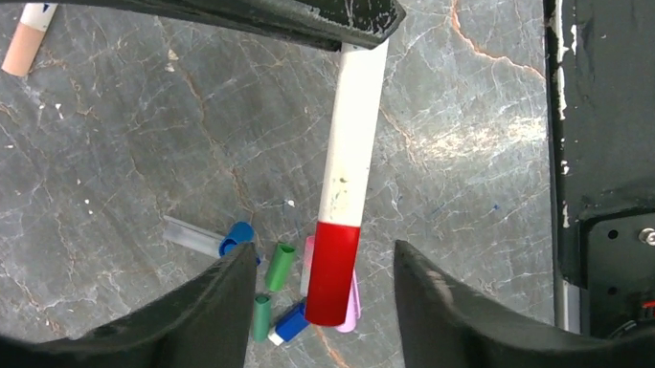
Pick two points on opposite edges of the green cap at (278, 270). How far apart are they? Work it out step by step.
Physical span ~ 3.2 cm
Edges: (272, 291), (287, 245)
Apparent span = sqrt((287 - 272)**2 + (291 - 245)**2) = 48 px
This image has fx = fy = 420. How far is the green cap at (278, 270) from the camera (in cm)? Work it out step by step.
Depth = focal length * physical span / apparent span = 420 * 3.2 / 48 = 28.0 cm
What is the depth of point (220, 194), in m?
0.261
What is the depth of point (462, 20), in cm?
22.7
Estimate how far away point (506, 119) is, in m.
0.243
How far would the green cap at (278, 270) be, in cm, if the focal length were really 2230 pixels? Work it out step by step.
Depth = focal length * physical span / apparent span = 2230 * 3.2 / 48 = 148.7 cm
